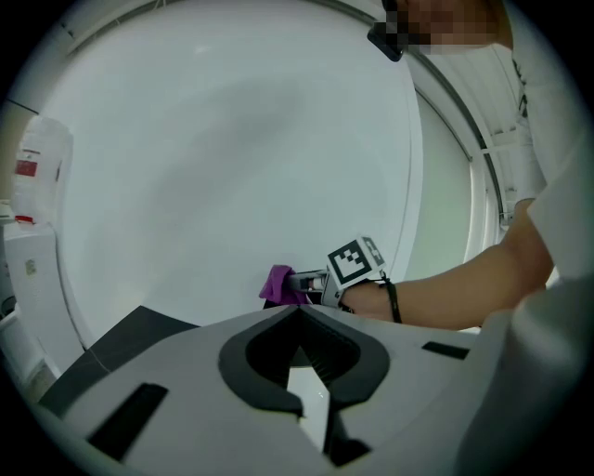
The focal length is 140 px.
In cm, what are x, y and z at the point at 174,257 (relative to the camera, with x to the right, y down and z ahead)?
(-32.3, 5.3, 29.8)

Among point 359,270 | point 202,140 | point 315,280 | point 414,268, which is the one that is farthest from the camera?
point 414,268

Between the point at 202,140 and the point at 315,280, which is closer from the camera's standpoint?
the point at 315,280

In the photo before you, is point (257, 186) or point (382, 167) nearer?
point (257, 186)

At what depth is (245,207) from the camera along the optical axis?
327 millimetres

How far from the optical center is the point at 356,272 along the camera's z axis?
0.184 m

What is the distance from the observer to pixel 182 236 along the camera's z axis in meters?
0.299

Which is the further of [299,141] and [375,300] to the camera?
[299,141]

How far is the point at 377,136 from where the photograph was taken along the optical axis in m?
0.380

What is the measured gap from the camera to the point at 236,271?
1.106ft

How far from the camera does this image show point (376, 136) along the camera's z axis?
380 mm

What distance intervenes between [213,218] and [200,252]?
0.092 metres

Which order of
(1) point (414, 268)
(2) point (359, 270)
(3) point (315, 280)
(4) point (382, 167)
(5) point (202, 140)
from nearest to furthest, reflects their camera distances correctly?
(2) point (359, 270), (3) point (315, 280), (5) point (202, 140), (4) point (382, 167), (1) point (414, 268)

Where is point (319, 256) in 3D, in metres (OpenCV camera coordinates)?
(0.061, 0.050, 0.379)

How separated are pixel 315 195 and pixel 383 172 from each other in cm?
26.5

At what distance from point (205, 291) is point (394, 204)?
64.4 cm

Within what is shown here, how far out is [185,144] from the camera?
0.891 ft

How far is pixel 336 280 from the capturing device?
0.195 metres

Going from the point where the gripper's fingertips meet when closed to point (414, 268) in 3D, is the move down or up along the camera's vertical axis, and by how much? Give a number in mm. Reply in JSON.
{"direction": "down", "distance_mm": 95}

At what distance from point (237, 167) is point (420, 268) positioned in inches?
36.40

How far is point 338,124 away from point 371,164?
0.162 metres

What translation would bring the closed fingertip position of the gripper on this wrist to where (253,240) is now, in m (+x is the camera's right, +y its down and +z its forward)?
(-0.117, -0.047, 0.229)

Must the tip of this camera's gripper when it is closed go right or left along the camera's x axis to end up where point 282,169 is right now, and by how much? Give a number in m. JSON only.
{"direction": "left", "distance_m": 0.046}

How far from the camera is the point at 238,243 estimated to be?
33.2 centimetres

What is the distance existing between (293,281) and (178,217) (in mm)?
326

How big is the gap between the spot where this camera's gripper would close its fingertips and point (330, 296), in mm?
119

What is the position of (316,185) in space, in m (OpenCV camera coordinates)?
(0.051, -0.139, 0.357)
